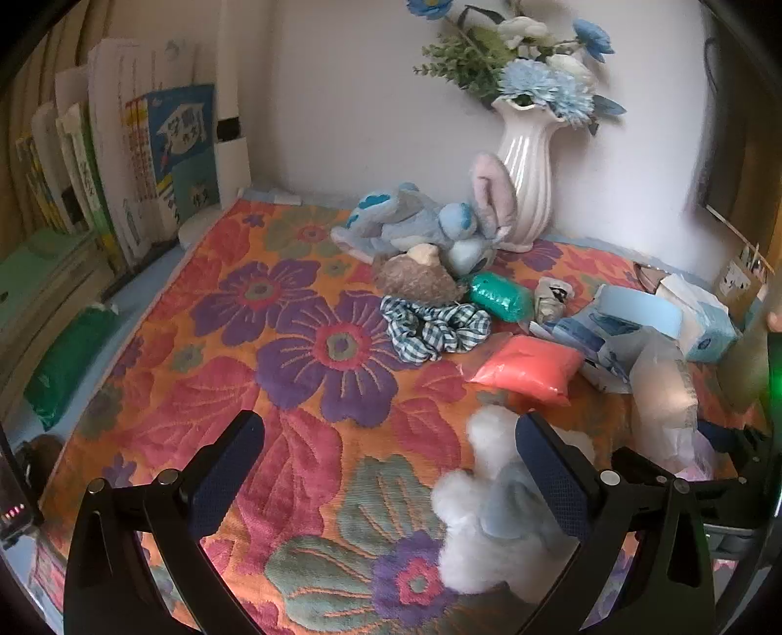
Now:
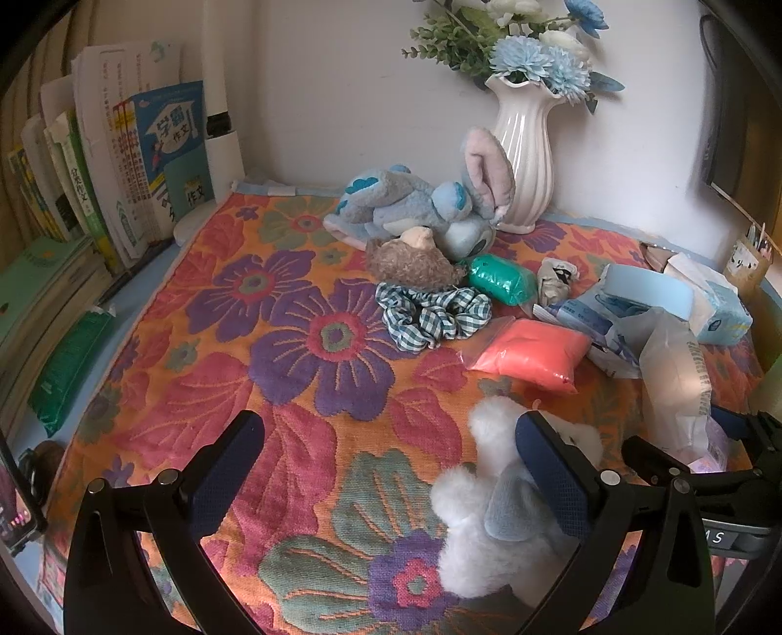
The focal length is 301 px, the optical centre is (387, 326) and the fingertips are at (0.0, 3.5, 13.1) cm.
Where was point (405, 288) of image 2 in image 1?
[409, 302]
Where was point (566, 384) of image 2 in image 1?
[559, 396]
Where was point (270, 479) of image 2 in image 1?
[276, 481]
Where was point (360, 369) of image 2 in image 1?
[365, 378]
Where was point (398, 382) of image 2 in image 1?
[400, 391]
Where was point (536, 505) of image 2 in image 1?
[529, 506]
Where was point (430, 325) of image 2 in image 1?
[433, 338]
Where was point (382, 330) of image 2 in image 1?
[386, 342]
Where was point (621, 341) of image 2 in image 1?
[613, 358]
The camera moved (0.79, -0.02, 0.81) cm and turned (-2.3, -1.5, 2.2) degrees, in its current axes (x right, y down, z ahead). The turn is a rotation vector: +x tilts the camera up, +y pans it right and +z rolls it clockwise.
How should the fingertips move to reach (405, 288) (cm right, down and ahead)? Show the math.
Same point in image 1: (409, 302)
Lens distortion: small
Corrected for the turn = (409, 302) rotated by (2.3, 1.5, -2.2) degrees = (416, 289)
Parallax in x = 416 - 405 = 11 px
Pixels from centre = 416 - 387 = 29 px
Depth = (focal length * move right - pixels from centre * move ahead) / parallax = (301 * 0.79 - 29 * 0.81) / 11 = (237.79 - 23.49) / 11 = 214.3 / 11 = 19.5 cm
Right of the camera = (x - centre x) * depth / focal length = (405 - 387) * 19.5 / 301 = 1.2 cm
Down from the camera = (y - centre y) * depth / focal length = (288 - 326) * 19.5 / 301 = -2.5 cm
From the fingertips = (right, down, depth) - fingertips = (1.2, -2.5, 19.5) - (0.0, 3.5, 13.1) = (1.2, -6.0, 6.4) cm
Would closing now pinch that exact spot? no
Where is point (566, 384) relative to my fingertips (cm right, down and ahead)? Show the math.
Same point in image 1: (559, 396)
Lens distortion: too large to triangulate
Depth ~ 13.1 cm
Right of the camera ~ 9.0 cm
Down from the camera ~ 2.9 cm
From the fingertips = (right, down, depth) - fingertips = (9.0, 2.9, 13.1) - (0.0, 3.5, 13.1) = (9.0, -0.6, 0.0) cm
Would closing now pinch that exact spot? no
